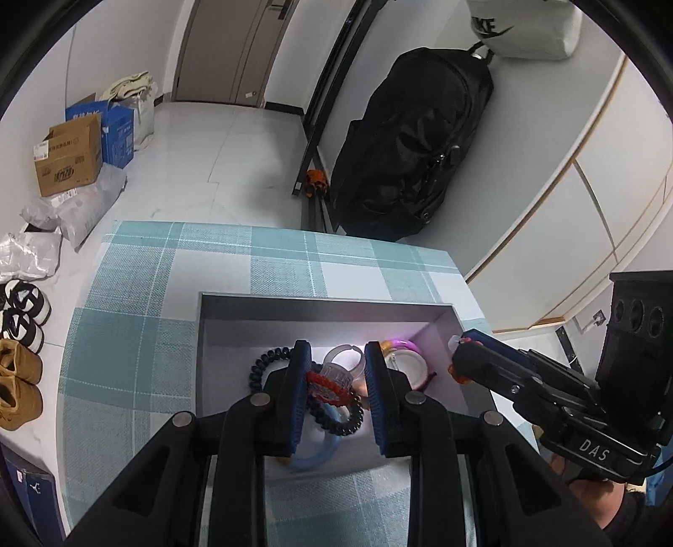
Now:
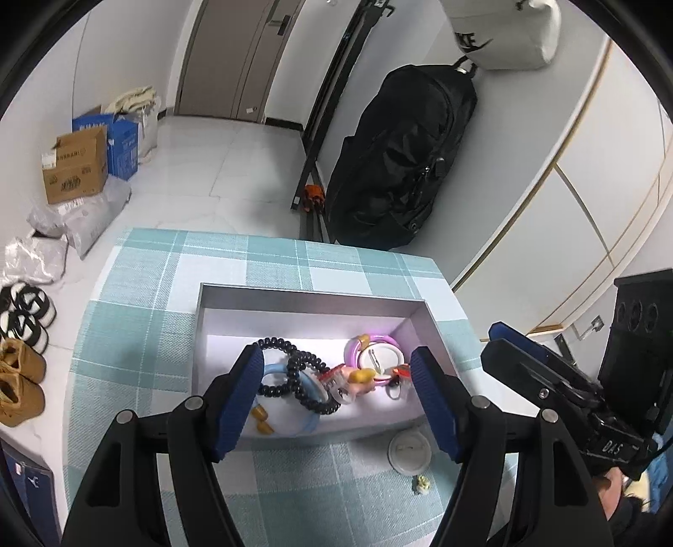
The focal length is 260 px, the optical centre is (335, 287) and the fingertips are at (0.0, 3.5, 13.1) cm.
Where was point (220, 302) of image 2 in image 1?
[222, 313]
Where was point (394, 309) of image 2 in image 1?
[417, 314]
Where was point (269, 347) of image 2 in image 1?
[280, 359]
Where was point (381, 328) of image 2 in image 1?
[402, 334]
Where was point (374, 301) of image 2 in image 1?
[395, 307]
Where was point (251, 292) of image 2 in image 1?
[258, 301]
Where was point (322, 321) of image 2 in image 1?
[338, 328]
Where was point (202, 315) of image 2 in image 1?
[202, 327]
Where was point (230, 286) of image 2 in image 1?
[233, 295]
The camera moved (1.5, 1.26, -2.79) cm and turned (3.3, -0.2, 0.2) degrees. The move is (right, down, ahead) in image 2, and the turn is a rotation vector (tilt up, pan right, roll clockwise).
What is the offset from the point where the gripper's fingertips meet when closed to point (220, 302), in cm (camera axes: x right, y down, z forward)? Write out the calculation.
Same point in image 1: (222, 313)
Lens distortion: small
Corrected for the turn = (222, 313) rotated by (-3.3, 0.2, -0.2) degrees = (222, 329)
Shift in y = 329 - 302 = 27 px
Pixels from centre = 329 - 287 = 42 px
Depth = (focal length * move down - pixels from centre * move ahead) / shift = (260 * 1.26 - 42 * (-2.79)) / 27 = (327.6 - (-117.18)) / 27 = 444.78 / 27 = 16.5 cm
Right of the camera ≈ -7.9 cm
Down from the camera ≈ 1.1 cm
From the fingertips = (right, down, depth) - fingertips = (-7.9, 1.1, 16.5) - (0.0, 3.5, 13.1) = (-7.9, -2.4, 3.4) cm
Between the fingers? no
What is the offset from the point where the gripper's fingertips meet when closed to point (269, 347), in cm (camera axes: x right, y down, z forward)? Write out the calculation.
Same point in image 1: (280, 359)
Lens distortion: small
Corrected for the turn = (280, 359) rotated by (-3.3, 0.2, -0.2) degrees = (280, 376)
Shift in y = 376 - 347 = 29 px
Pixels from centre = 376 - 287 = 89 px
Depth = (focal length * move down - pixels from centre * move ahead) / shift = (260 * 1.26 - 89 * (-2.79)) / 29 = (327.6 - (-248.31)) / 29 = 575.91 / 29 = 19.9 cm
Right of the camera ≈ -5.3 cm
Down from the camera ≈ 4.8 cm
From the fingertips = (right, down, depth) - fingertips = (-5.3, 4.8, 19.9) - (0.0, 3.5, 13.1) = (-5.3, 1.3, 6.8) cm
Between the fingers? no
